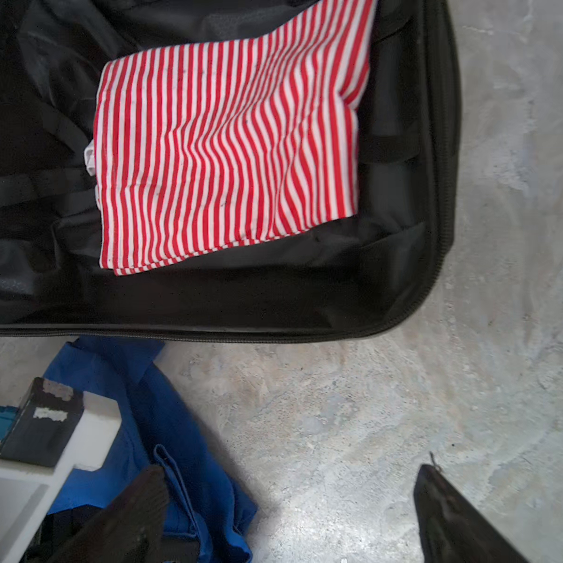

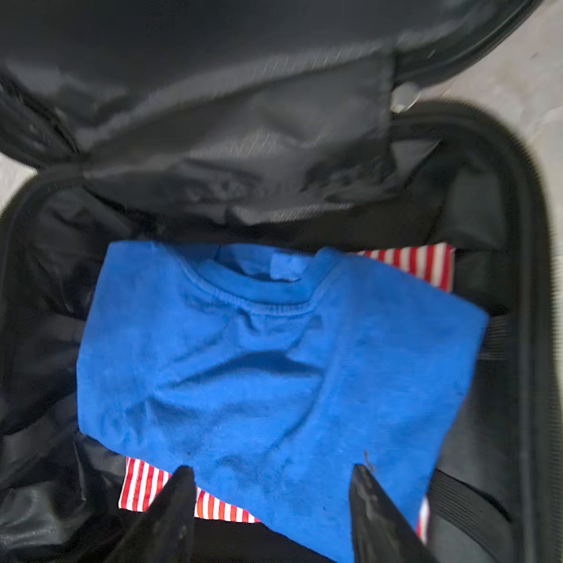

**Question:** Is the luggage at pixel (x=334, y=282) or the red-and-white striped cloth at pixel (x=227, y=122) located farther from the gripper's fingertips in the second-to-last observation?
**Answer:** red-and-white striped cloth

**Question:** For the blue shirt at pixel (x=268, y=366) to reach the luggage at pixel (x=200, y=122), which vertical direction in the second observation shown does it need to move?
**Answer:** up

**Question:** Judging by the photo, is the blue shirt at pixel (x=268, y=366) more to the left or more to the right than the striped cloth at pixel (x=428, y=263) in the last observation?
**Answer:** left

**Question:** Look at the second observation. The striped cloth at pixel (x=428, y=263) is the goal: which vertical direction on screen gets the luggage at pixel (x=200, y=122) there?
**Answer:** down

